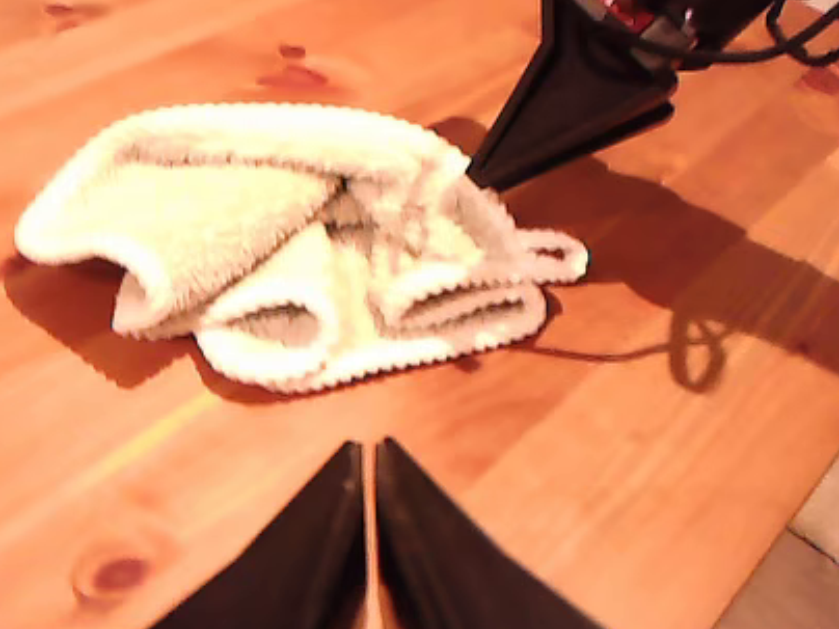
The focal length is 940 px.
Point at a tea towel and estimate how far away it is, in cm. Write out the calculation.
Pixel: (260, 241)
Edges: (17, 249), (586, 249)
Size in pixels = 586 - 17 = 569 px
True size ≈ 23.3 cm
Depth = focal length · true size / size in pixels = 940 · 23.3 / 569 = 38.5 cm
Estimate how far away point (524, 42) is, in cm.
57.0
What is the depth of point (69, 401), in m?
0.346
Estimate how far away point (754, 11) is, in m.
0.347
